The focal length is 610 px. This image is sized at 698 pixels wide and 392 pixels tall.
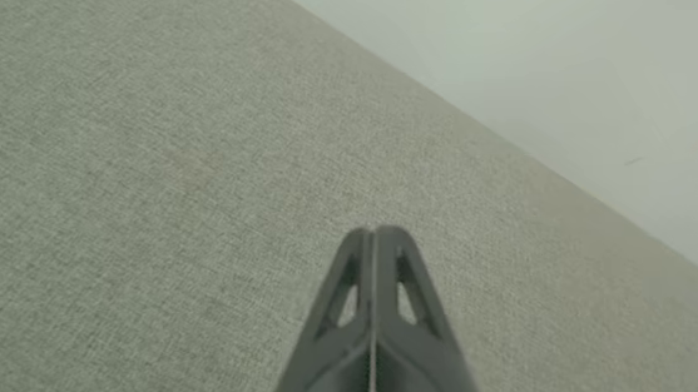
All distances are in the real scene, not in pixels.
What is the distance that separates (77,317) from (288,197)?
10.3 centimetres

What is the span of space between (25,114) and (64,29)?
66 millimetres

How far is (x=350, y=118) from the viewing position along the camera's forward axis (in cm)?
33.8

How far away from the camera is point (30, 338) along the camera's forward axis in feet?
0.557

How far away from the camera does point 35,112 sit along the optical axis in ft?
0.745

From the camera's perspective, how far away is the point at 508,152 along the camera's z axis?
438mm

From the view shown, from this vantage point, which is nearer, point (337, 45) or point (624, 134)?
point (337, 45)

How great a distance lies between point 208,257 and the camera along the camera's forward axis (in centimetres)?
21.7

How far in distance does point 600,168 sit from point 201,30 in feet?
1.525

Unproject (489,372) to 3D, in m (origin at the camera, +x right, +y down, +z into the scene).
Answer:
(0.057, 0.072, 0.241)

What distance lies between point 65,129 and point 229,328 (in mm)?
99

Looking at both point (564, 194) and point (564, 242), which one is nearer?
point (564, 242)

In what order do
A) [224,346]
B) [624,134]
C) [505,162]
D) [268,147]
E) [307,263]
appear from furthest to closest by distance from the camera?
[624,134] > [505,162] > [268,147] > [307,263] > [224,346]

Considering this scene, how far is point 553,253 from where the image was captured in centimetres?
34.3

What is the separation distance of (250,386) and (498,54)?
48.6 centimetres

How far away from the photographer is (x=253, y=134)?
27.9 centimetres

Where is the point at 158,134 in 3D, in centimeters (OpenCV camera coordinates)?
(-7.7, -2.5, 24.9)

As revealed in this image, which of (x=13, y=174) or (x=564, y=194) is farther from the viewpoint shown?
(x=564, y=194)

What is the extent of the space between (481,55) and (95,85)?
1.408ft

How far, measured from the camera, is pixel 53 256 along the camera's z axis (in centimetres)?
19.0

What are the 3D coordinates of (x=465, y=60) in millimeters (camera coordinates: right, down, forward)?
(116, -134, 606)

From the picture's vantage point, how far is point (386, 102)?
38.3 centimetres

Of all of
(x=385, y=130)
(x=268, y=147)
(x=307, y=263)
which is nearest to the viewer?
(x=307, y=263)
